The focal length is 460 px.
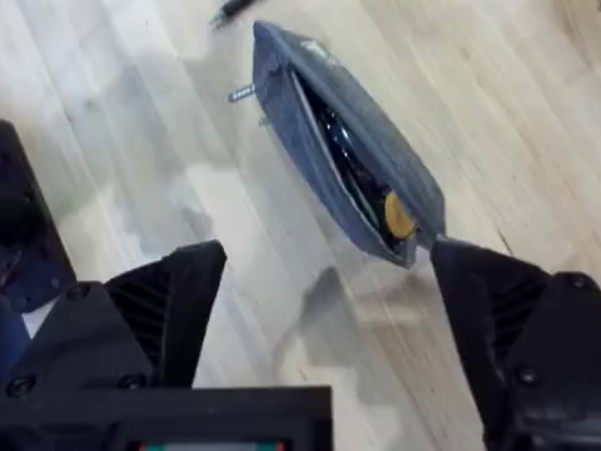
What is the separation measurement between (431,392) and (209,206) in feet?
0.860

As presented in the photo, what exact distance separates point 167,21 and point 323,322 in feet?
1.123

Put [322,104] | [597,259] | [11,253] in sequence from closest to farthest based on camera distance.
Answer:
[322,104], [597,259], [11,253]

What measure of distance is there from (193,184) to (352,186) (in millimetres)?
174

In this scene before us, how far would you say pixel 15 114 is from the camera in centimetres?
50.8

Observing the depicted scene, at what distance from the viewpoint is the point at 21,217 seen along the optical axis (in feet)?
1.509

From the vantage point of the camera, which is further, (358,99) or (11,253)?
(11,253)

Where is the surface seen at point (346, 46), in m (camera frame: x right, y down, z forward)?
(0.043, -0.169, 0.429)

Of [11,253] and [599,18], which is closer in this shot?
[599,18]

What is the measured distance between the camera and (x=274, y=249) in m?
0.428

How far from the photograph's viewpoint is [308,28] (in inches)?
17.30

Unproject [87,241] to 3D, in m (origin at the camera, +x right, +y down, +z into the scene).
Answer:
(-0.214, 0.016, 0.473)

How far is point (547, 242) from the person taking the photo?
1.222ft

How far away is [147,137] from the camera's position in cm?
46.9

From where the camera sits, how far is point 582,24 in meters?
0.381

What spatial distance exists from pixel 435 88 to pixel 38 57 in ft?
1.384

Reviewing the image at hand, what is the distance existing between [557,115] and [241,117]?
0.286 m

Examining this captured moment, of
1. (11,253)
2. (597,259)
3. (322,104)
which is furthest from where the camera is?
(11,253)

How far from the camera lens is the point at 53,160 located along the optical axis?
0.492m

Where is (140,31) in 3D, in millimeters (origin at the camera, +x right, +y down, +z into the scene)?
(-165, -201, 482)

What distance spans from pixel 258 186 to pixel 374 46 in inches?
6.68

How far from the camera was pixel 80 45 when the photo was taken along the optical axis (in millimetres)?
498
